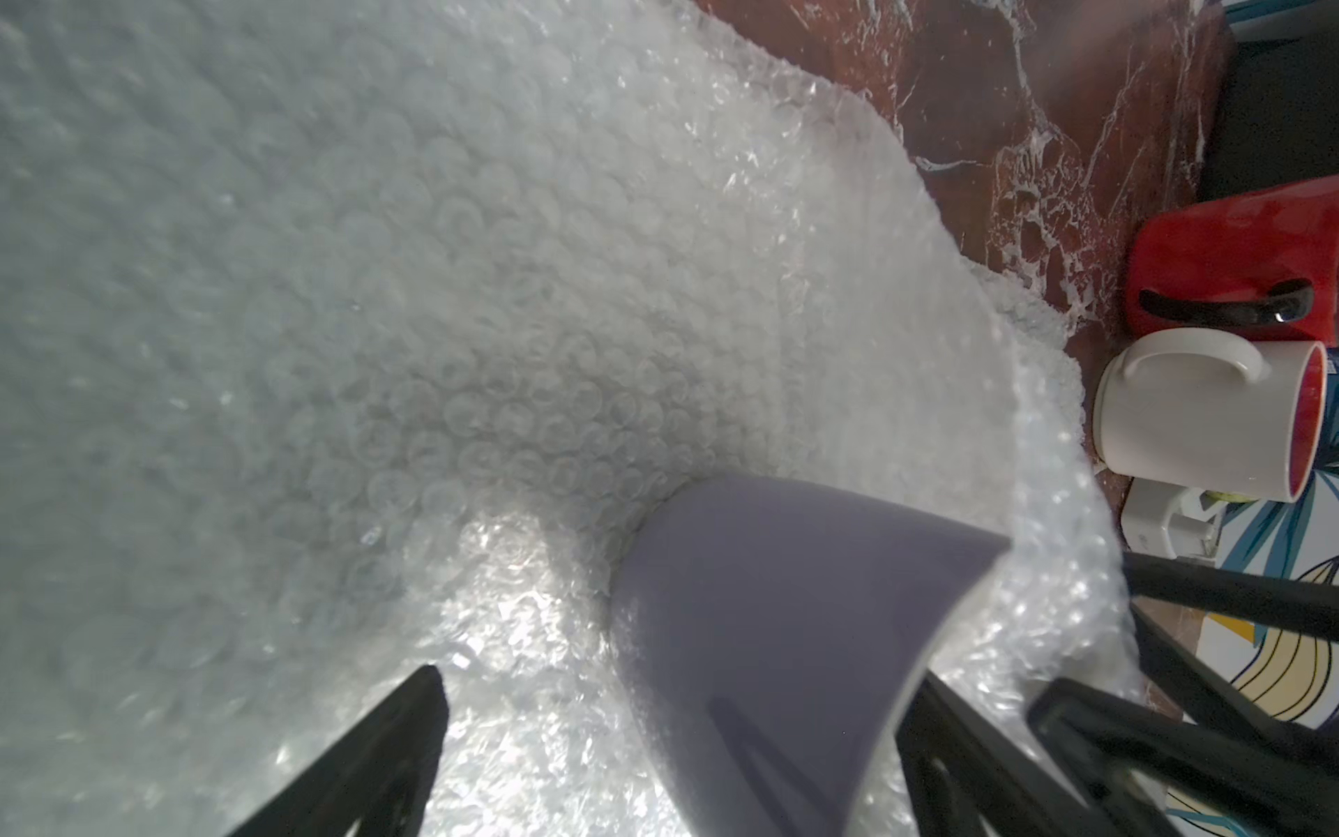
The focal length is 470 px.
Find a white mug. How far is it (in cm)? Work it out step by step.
Location: (1211, 405)
Edge pixels: (1199, 485), (1218, 331)
Apparent span = sqrt((1218 - 1199)**2 + (485 - 331)**2) = 155 px
Actual span ~ 8.9 cm
Depth = focal length * actual span / apparent span = 470 * 8.9 / 155 = 27.0 cm
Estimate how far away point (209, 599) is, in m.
0.087
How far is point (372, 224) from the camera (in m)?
0.093
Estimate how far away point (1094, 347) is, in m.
0.304
